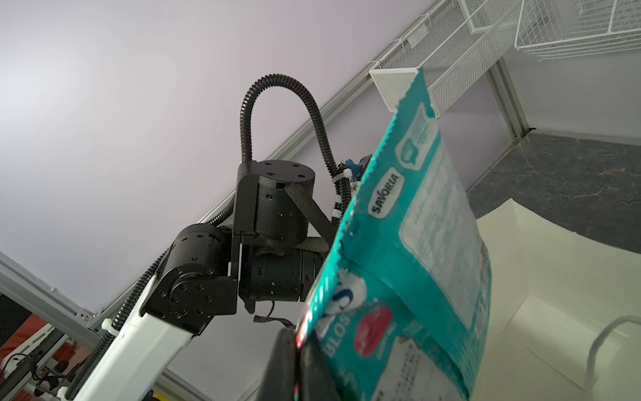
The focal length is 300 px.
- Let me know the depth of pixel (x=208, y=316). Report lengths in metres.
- 0.265m
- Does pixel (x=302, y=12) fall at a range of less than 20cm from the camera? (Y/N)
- N
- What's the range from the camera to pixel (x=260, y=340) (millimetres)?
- 735mm
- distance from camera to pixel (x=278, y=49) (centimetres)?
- 55.6cm
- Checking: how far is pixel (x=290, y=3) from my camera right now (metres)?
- 0.539m
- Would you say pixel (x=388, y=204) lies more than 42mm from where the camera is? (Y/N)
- Y
